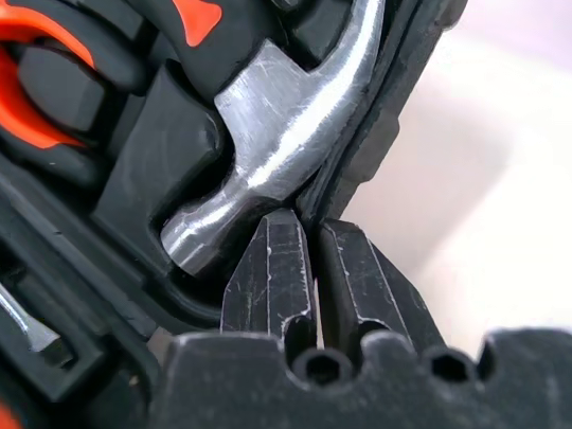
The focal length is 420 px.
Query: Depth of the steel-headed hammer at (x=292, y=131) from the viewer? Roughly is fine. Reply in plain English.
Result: About 4 in.
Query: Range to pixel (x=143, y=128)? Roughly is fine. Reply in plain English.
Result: Its depth is about 5 in.
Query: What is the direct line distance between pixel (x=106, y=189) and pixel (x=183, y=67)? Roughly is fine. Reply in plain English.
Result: 2 in
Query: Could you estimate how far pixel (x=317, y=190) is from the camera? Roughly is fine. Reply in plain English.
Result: Pixel (x=317, y=190) sits about 4 in away.
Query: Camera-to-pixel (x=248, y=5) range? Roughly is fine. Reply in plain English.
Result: Estimated at 4 in.
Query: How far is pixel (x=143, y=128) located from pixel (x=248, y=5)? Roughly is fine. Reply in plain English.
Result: About 2 in, straight-line.
